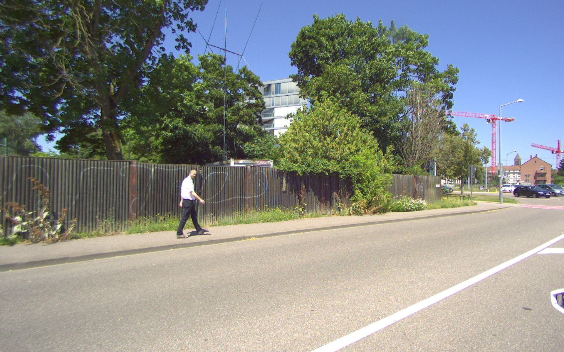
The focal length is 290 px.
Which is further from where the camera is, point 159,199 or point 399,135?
point 399,135

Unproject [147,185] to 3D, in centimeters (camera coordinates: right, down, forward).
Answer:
(-421, 22, 889)

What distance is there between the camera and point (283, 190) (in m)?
12.2

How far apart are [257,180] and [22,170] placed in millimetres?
6876

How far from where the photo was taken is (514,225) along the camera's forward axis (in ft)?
34.6

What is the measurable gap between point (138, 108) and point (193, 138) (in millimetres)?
11982

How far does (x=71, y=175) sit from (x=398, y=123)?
19.6 meters

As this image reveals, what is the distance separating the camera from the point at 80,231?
25.7 feet

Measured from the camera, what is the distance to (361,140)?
18.3 m

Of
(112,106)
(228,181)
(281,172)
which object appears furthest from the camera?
(112,106)

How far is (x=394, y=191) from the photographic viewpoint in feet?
56.0

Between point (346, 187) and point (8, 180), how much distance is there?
12.4 metres

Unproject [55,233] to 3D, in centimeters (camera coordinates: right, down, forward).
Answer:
(-597, 140, 756)

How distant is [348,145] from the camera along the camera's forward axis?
16.7 m

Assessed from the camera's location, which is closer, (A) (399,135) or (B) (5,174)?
(B) (5,174)

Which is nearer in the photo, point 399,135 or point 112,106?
point 112,106

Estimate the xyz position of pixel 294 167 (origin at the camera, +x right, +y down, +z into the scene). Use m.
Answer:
(0.44, -0.41, 12.04)

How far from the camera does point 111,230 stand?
8.25 meters

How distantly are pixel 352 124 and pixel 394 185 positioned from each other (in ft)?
15.1

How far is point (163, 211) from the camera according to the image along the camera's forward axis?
362 inches

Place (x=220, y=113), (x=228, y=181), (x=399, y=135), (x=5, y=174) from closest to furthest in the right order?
1. (x=5, y=174)
2. (x=228, y=181)
3. (x=399, y=135)
4. (x=220, y=113)

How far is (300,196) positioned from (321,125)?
291 inches

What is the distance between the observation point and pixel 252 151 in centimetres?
2867
